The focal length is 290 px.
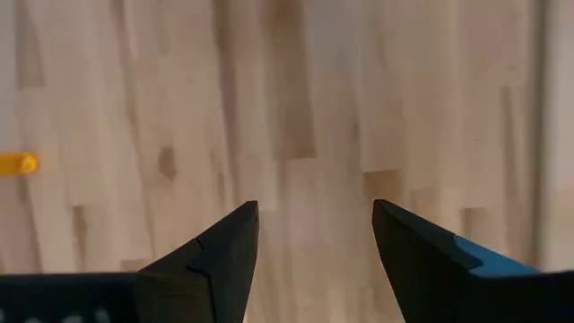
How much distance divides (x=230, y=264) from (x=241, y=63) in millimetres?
243

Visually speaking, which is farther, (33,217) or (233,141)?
(33,217)

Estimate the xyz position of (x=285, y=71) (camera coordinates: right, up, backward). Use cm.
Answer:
(-0.6, 8.6, -27.8)

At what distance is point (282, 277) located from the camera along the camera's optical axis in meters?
0.30

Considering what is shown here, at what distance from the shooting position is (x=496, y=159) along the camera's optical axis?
10.75 inches

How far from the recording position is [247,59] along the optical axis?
279 mm

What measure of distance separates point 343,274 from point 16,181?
1.173 ft

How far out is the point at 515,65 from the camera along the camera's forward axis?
0.865 feet

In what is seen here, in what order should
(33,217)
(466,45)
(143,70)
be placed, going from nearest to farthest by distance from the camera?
(466,45) < (143,70) < (33,217)

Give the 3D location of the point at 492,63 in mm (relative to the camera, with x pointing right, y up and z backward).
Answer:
(185, 91, -265)

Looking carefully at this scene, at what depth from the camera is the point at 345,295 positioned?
0.30 metres

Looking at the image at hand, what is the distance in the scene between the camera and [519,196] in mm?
275

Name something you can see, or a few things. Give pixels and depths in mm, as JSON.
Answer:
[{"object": "shelf", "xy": [313, 208], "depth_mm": 289}]

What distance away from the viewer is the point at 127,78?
288 millimetres

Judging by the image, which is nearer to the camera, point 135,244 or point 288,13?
point 288,13

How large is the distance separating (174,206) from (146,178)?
0.132 feet

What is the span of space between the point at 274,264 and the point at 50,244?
9.64 inches

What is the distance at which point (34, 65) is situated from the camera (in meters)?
0.29
